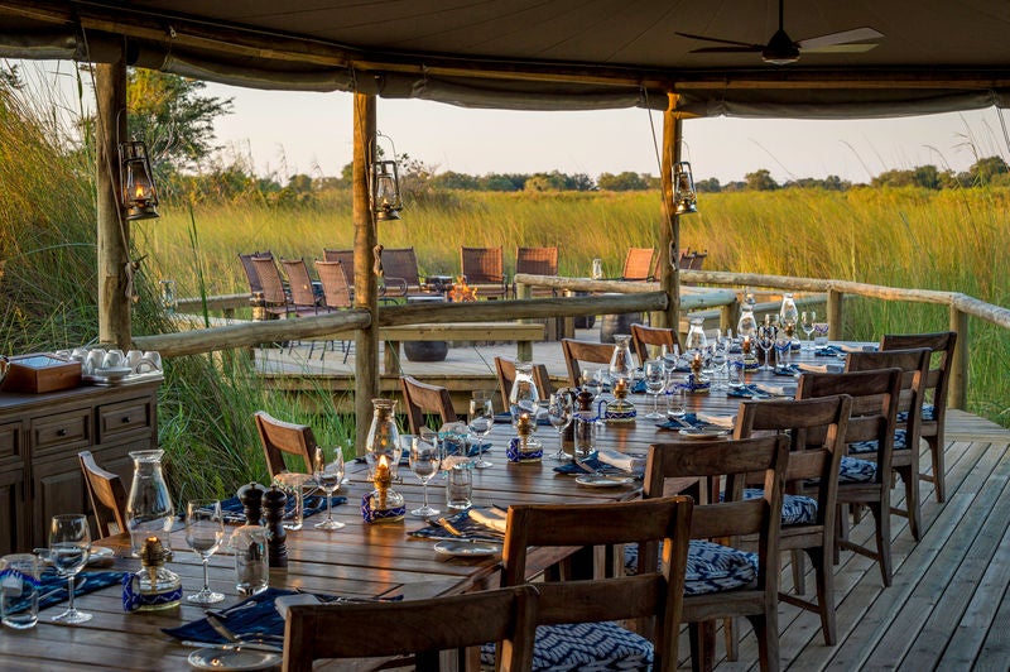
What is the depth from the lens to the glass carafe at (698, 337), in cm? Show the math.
Edge pixels: (700, 317), (692, 354)
Real size across the view ~ 19.8 cm
Size in the image = sqrt((700 - 692)**2 + (354 - 317)**2) = 38 px
Focal length ~ 1240 px
Distance from the camera = focal length * real size / size in the image = 1240 * 19.8 / 38 = 646.1 cm
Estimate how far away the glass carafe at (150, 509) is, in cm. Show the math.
Edge pixels: (141, 450), (140, 556)
Real size across the view ~ 24.6 cm
Size in the image = sqrt((141 - 140)**2 + (556 - 450)**2) = 106 px
Distance from the camera = focal length * real size / size in the image = 1240 * 24.6 / 106 = 287.8 cm
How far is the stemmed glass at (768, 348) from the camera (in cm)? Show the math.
Edge pixels: (767, 326), (766, 370)
Real size across the view ~ 24.1 cm
Size in the image = sqrt((767 - 766)**2 + (370 - 326)**2) = 44 px
Distance from the camera = focal length * real size / size in the image = 1240 * 24.1 / 44 = 679.2 cm
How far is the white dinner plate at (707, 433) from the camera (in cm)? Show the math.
Edge pixels: (678, 433), (729, 433)
Real size across the view ~ 19.2 cm
Size in the image = 729 - 678 = 51 px
Distance from the camera = focal length * real size / size in the image = 1240 * 19.2 / 51 = 466.8 cm
